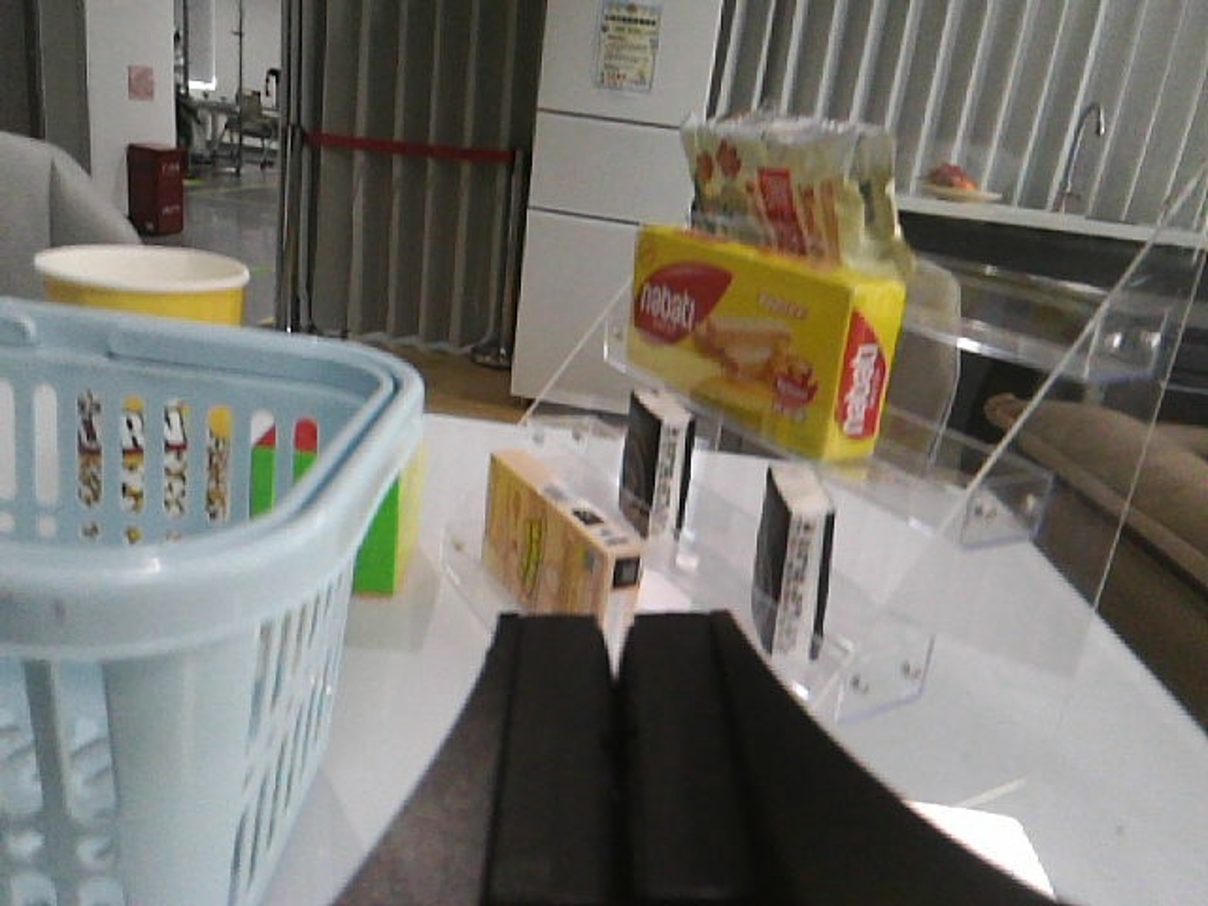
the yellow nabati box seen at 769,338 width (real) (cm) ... 9.6
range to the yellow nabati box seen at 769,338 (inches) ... 19.7
